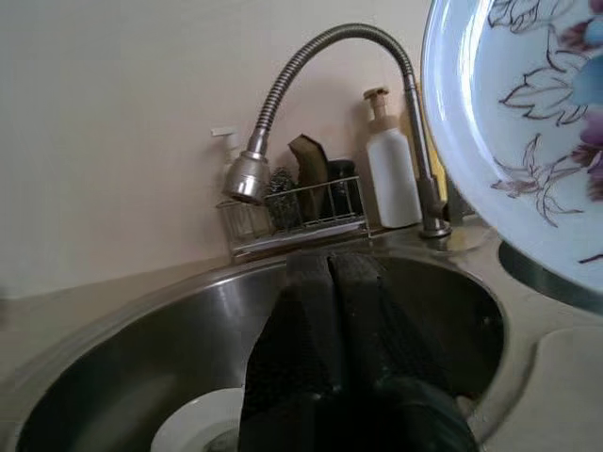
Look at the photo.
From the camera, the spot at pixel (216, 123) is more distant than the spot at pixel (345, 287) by 489 millimeters.
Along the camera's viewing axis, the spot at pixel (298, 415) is 61 millimeters out.
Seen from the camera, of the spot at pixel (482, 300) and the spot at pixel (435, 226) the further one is the spot at pixel (435, 226).
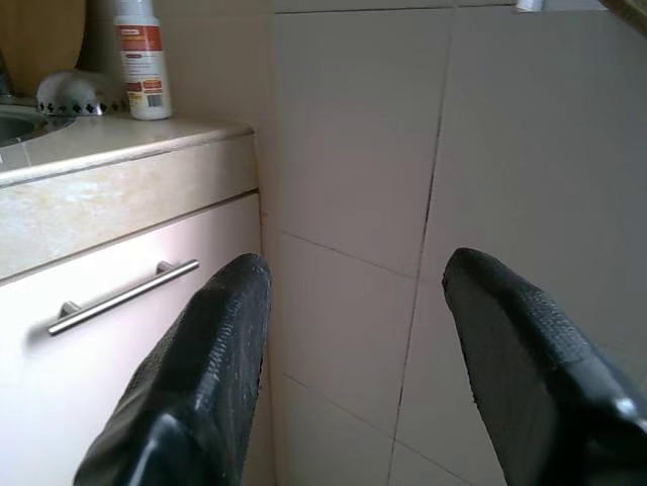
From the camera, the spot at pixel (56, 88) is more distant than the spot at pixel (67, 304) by 183 millimeters.
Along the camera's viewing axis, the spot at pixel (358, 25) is 363 millimeters out.
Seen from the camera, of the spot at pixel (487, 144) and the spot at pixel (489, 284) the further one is the spot at pixel (487, 144).
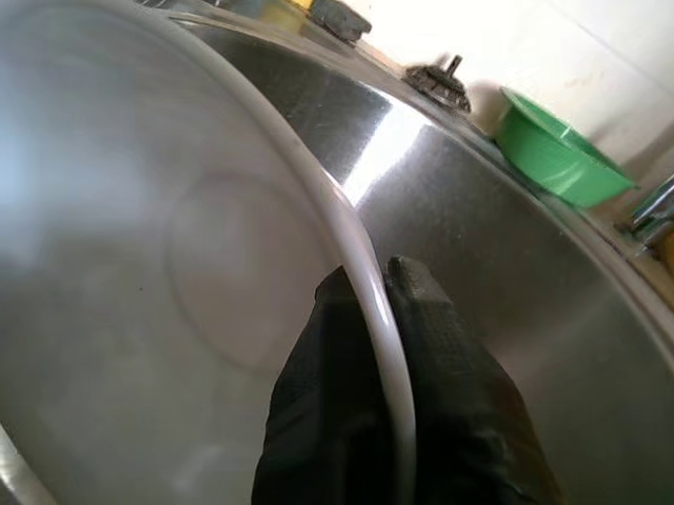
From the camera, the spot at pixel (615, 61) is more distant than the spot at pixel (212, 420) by 280 millimeters.
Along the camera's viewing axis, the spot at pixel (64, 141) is 120 millimeters out.
